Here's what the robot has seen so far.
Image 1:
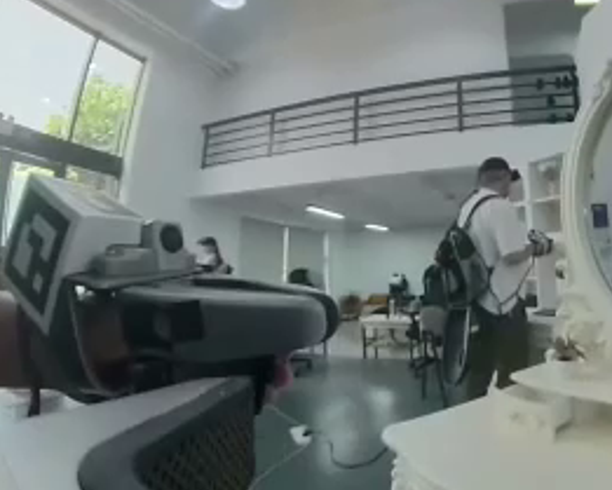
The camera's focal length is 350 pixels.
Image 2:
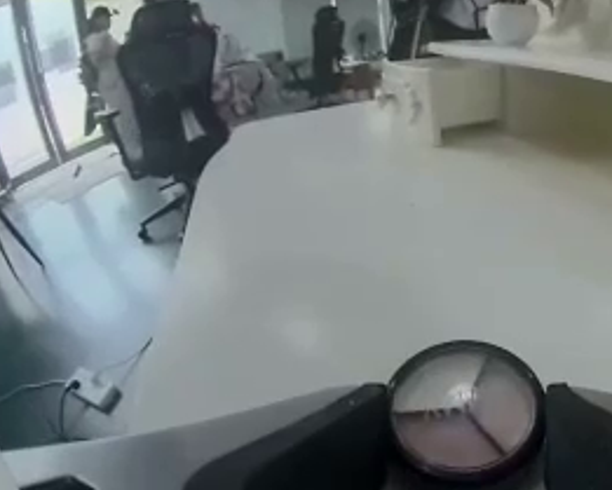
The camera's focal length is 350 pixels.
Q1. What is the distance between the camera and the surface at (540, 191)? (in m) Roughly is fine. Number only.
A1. 0.2

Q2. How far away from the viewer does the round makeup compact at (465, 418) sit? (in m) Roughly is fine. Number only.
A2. 0.1

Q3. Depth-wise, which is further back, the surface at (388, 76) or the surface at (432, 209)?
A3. surface at (388, 76)

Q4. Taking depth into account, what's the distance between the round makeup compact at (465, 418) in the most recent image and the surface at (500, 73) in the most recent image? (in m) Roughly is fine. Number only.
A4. 0.3

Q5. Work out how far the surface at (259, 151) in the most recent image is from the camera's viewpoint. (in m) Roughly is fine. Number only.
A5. 0.4

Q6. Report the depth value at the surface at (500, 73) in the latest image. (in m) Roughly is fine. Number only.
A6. 0.3

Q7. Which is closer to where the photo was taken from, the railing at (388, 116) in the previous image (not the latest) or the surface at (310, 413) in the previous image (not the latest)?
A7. surface at (310, 413) in the previous image (not the latest)

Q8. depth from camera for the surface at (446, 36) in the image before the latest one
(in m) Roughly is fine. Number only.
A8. 3.5

